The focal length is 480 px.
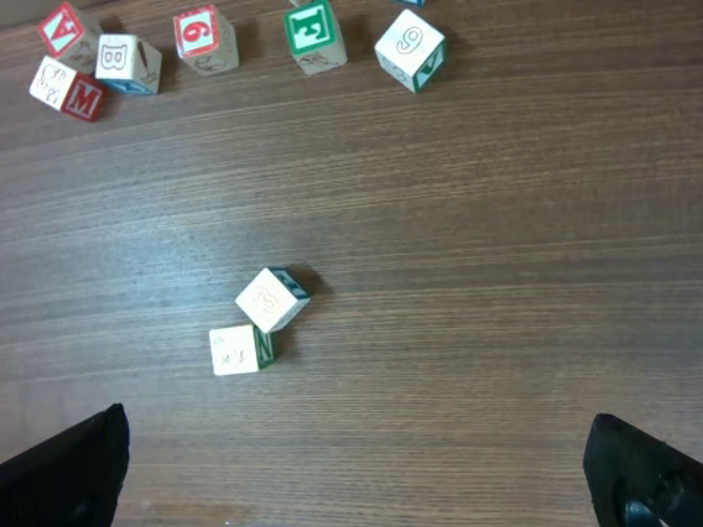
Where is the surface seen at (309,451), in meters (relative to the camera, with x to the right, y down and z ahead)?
(-0.028, 0.126, 0.318)

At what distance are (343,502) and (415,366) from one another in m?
0.10

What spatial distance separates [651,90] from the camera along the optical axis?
10.97 inches

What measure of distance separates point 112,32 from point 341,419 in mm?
330

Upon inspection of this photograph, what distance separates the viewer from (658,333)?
0.28 metres

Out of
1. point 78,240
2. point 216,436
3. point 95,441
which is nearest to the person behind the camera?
point 95,441

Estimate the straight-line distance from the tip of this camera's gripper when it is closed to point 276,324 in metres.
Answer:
0.21

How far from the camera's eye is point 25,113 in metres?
0.37

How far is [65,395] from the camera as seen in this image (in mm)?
359

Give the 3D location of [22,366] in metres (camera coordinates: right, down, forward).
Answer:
(-0.254, 0.080, 0.368)

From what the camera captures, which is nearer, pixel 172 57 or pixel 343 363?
pixel 343 363

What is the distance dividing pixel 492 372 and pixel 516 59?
197 millimetres

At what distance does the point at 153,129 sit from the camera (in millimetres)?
348

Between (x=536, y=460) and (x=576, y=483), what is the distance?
2.6 cm

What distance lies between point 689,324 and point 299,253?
24.1cm

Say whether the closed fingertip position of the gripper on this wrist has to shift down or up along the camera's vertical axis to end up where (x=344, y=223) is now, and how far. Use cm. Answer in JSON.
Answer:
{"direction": "up", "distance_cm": 6.1}

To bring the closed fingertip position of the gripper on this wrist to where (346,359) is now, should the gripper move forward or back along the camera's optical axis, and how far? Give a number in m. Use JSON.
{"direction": "forward", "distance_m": 0.220}

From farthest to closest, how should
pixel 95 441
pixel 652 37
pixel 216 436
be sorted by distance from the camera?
pixel 216 436, pixel 652 37, pixel 95 441

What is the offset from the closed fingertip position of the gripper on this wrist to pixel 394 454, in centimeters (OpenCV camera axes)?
(2.7, 8.9, 21.2)

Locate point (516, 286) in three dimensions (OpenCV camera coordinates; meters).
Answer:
(0.102, 0.014, 0.293)

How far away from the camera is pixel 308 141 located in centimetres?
32.3

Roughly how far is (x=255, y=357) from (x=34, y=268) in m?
0.21

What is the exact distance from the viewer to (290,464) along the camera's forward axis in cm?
32.1

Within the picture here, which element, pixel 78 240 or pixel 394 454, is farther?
pixel 78 240

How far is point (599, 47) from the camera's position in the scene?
28.5cm

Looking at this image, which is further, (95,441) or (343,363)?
(343,363)

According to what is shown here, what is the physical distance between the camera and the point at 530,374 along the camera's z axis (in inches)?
11.42
